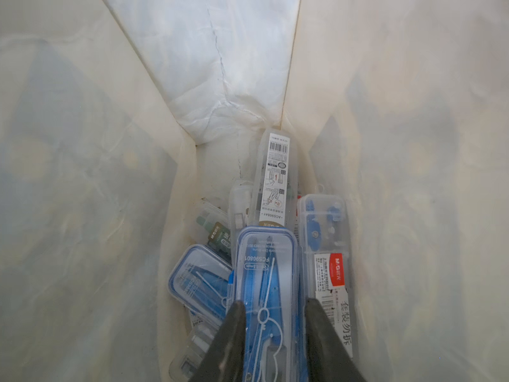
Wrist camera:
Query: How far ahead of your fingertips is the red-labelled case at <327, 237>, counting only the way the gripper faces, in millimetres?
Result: 88 mm.
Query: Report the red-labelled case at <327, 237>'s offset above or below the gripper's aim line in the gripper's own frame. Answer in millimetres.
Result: 32 mm down.
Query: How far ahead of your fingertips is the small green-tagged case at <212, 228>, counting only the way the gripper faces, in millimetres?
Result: 130 mm.
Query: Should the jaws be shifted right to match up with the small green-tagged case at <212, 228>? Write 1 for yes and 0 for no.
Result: 0
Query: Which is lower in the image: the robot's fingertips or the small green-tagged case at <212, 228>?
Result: The robot's fingertips.
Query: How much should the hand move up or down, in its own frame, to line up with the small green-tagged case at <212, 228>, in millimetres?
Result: 52 mm down.
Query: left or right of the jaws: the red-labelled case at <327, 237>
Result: Right.
